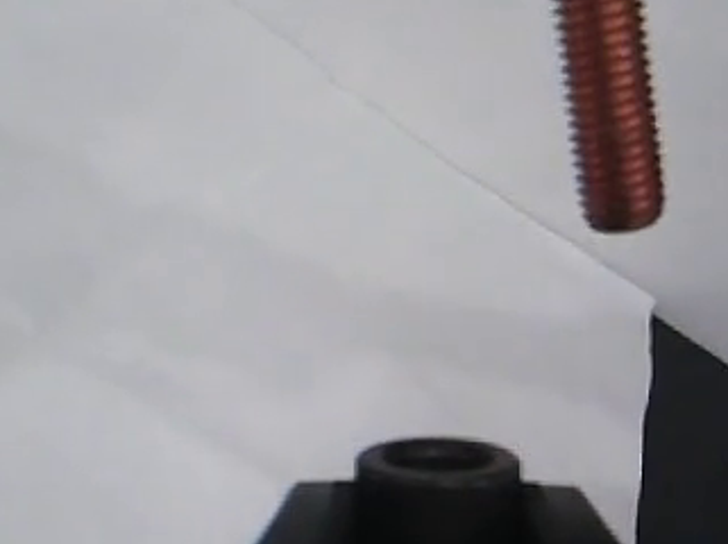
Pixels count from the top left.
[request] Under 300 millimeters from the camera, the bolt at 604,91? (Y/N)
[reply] Y
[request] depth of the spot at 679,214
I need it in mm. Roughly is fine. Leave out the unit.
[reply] 713
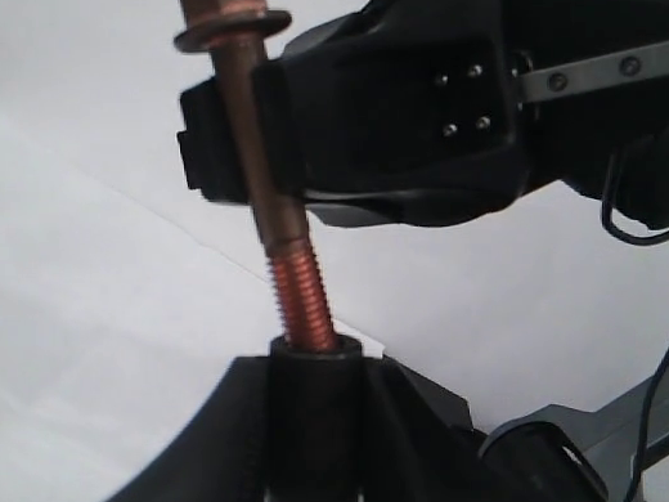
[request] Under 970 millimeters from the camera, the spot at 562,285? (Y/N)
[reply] Y
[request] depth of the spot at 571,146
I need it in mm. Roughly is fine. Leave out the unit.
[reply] 152
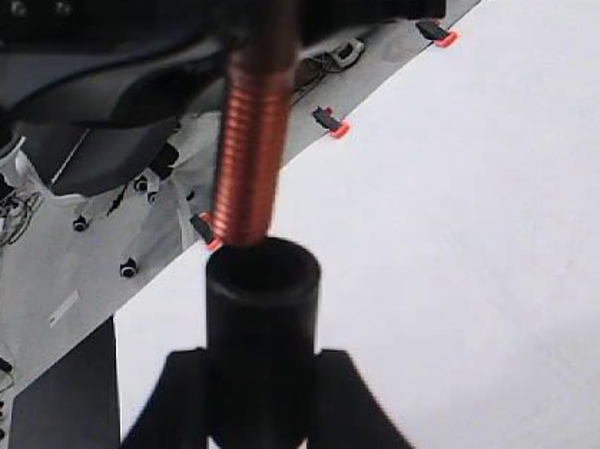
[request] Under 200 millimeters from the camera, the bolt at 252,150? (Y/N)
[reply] Y
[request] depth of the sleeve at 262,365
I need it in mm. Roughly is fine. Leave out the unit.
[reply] 105
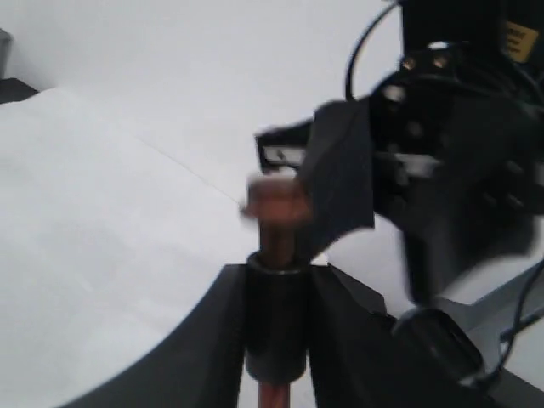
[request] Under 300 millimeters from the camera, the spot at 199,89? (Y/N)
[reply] N
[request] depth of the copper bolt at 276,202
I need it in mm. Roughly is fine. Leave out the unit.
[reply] 105
